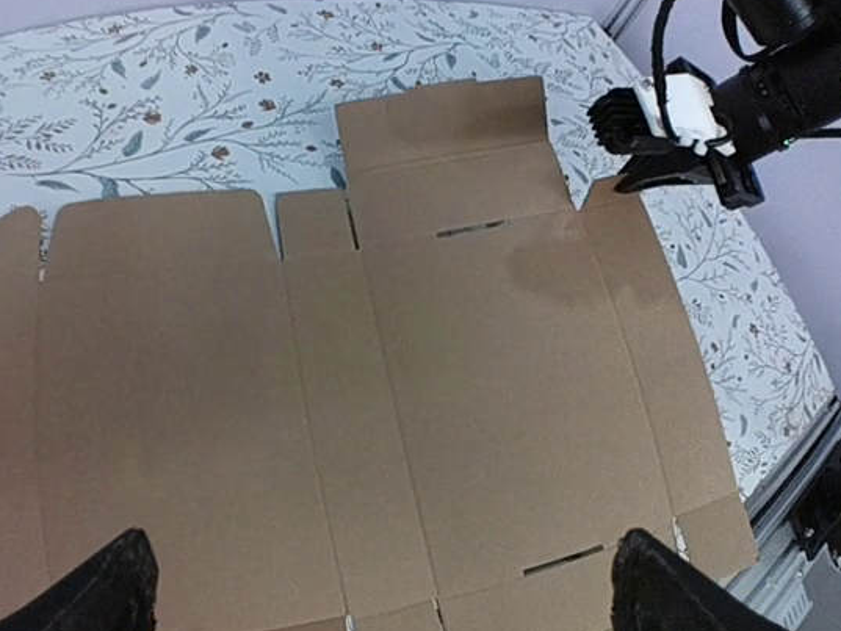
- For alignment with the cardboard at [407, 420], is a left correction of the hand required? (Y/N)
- N
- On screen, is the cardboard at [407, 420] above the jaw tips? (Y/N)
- Y
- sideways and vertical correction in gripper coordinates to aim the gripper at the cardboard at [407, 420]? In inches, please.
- right 0.6 in, down 5.5 in
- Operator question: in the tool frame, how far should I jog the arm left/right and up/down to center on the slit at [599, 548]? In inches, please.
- right 5.8 in, down 8.1 in
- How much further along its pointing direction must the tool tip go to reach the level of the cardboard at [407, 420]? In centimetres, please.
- 22.3 cm
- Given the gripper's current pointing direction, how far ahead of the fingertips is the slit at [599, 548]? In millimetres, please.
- 155 mm
